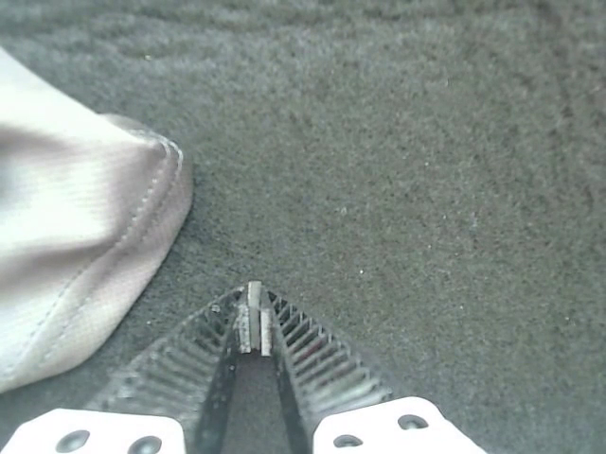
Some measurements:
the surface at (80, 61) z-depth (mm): 154
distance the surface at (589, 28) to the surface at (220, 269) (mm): 155
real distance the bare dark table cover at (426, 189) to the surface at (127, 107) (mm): 109
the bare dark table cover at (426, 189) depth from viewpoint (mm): 151
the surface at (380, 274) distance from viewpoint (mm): 150
